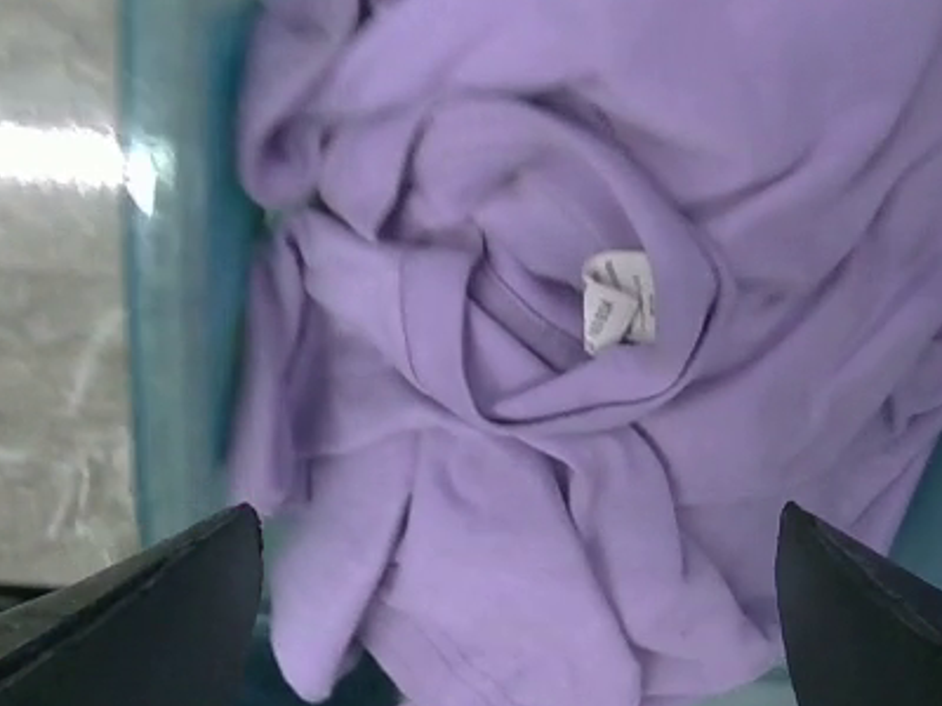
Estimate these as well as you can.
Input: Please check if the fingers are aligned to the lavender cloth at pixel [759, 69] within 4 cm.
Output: no
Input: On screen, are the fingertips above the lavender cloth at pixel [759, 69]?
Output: no
